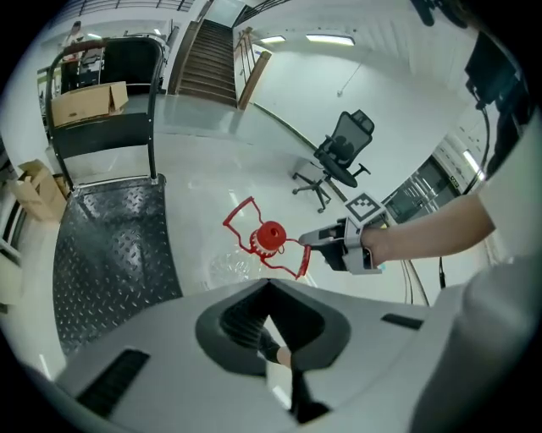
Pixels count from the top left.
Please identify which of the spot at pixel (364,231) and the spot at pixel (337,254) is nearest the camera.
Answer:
the spot at pixel (364,231)
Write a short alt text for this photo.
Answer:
Fisheye view of an arm with a gripper device near a red object in a white-walled room.
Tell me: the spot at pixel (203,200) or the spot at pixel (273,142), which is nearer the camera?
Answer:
the spot at pixel (203,200)
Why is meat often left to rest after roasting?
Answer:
Resting helps the meat hold on to its juices when it is cut.
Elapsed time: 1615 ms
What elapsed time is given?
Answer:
1615 ms
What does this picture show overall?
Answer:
It is a wide-angle view of a bright indoor space with a person's arm reaching out with a gripper device near a red object, along with a black platform cart, cardboard boxes, an office chair and a staircase.
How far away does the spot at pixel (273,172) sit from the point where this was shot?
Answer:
61 inches
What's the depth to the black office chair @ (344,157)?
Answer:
55 inches
